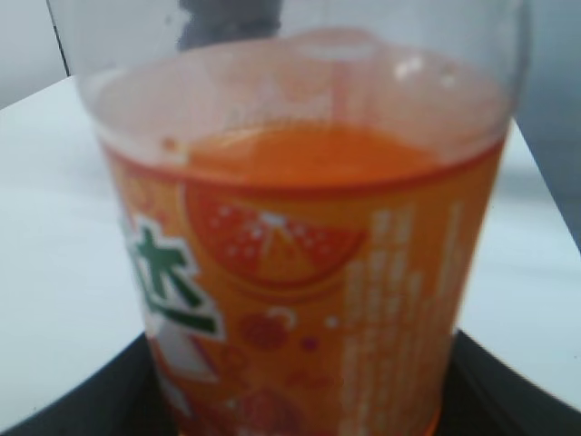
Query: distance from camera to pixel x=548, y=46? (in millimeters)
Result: Approx. 532 mm
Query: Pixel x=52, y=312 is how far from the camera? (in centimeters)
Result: Approx. 25.4 cm
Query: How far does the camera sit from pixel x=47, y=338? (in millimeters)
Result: Approx. 239 mm
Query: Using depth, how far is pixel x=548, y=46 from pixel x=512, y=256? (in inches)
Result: Approx. 14.5 in
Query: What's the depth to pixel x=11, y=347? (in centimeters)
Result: Approx. 23.4 cm
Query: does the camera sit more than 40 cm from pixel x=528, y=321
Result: No
